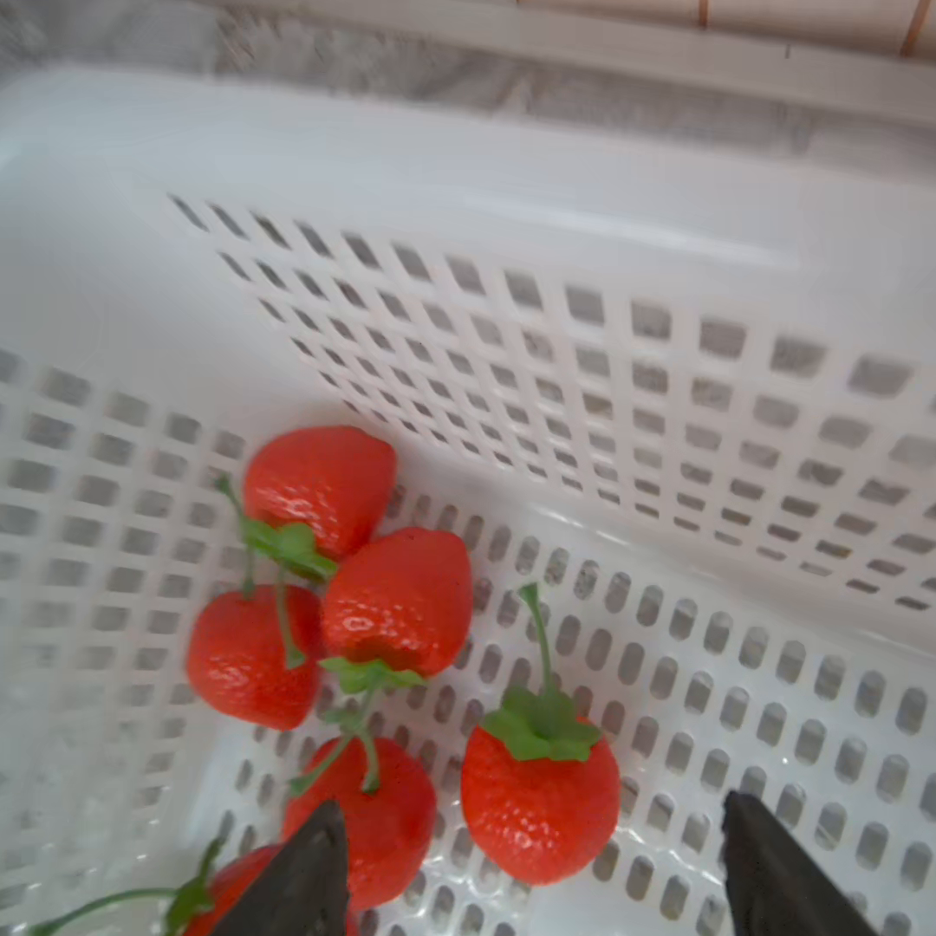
> What is the depth gap between the gripper fingertips and the white basket at pixel (555, 170), along the approach direction only?
The white basket at pixel (555, 170): 0.030 m.
> Homework: given the wrist camera view, must the robot's hand move up or down to point directly at the white basket at pixel (555, 170)?
Shift up, then it points at the white basket at pixel (555, 170).
> The white basket at pixel (555, 170) sideways from the fingers: how far?
Roughly 0.001 m right for the white basket at pixel (555, 170).
